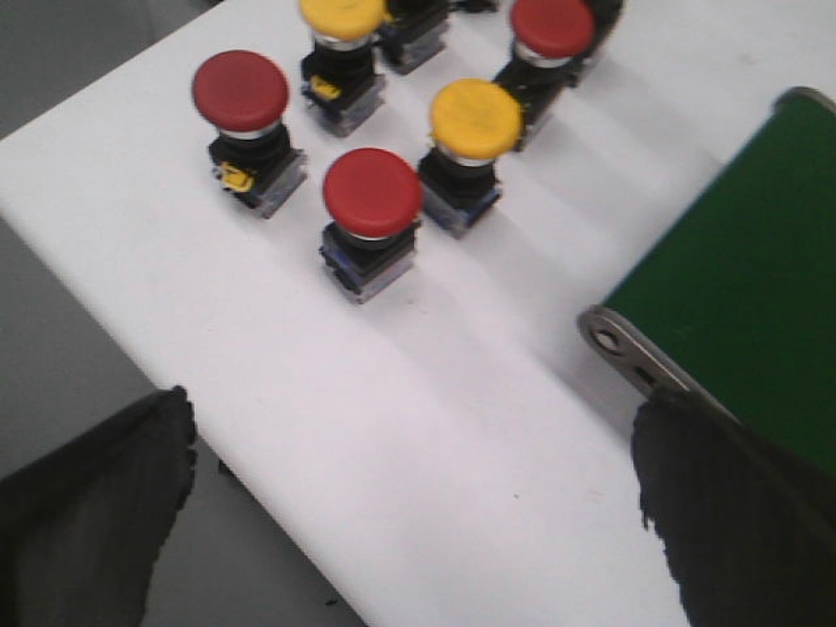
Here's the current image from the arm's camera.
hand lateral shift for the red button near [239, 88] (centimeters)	left 7
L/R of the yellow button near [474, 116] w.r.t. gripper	right
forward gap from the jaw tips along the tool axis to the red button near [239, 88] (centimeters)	17
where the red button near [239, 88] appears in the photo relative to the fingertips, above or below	above
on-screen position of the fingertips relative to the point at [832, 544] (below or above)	above
